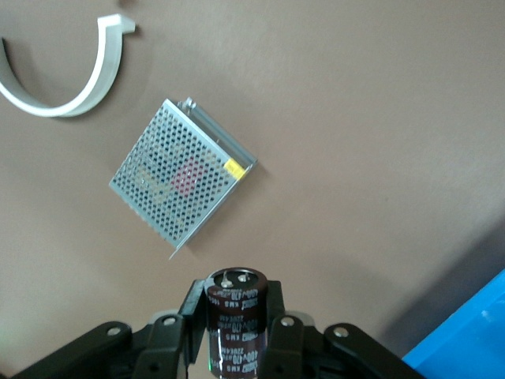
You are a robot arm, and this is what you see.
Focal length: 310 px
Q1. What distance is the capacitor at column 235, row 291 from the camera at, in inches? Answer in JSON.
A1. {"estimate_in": 5}

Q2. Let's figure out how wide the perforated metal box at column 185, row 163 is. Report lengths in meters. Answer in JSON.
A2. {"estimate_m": 0.12}

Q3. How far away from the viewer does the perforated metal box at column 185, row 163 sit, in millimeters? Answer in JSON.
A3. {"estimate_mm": 286}

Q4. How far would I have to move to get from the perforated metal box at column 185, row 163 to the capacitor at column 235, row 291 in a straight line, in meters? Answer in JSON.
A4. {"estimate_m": 0.18}

